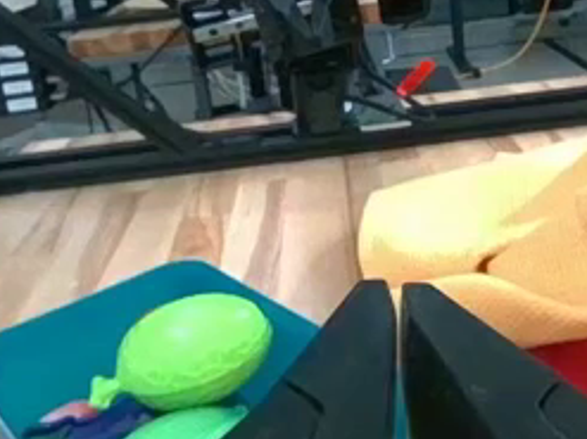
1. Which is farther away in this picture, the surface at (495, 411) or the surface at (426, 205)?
The surface at (426, 205)
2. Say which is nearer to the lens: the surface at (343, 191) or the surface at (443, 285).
The surface at (443, 285)
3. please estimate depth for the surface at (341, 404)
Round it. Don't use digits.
Seven centimetres
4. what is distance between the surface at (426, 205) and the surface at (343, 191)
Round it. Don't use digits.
Fifteen centimetres
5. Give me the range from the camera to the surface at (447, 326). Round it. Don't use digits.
Nine centimetres
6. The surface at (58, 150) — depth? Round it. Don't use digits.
Eighty-four centimetres
